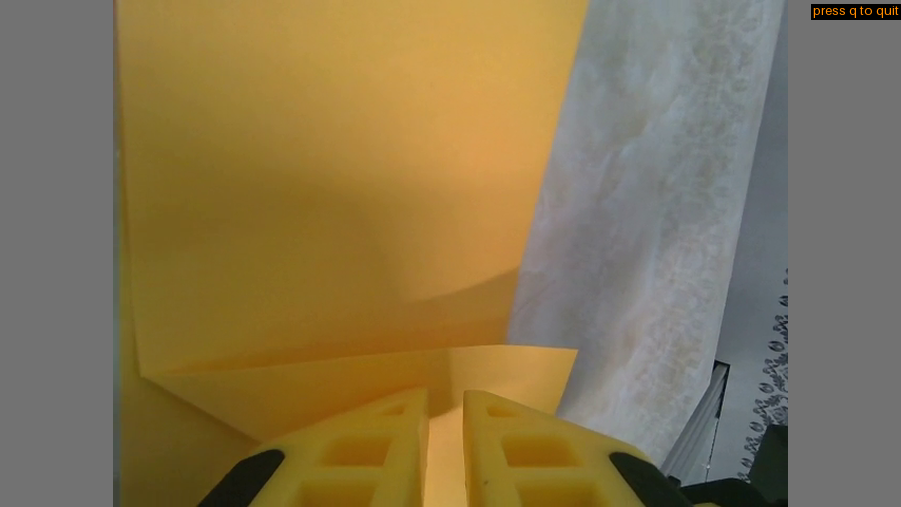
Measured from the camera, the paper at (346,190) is 83 mm away.
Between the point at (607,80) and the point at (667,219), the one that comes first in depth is the point at (607,80).
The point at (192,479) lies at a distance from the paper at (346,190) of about 58 mm.
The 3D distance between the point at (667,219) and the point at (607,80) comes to 113 mm.
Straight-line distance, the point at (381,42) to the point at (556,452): 82 mm.
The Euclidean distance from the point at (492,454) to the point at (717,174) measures 315 mm.
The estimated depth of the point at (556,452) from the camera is 71 mm.
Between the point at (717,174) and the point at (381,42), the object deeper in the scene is the point at (717,174).
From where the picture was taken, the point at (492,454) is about 63 mm away.
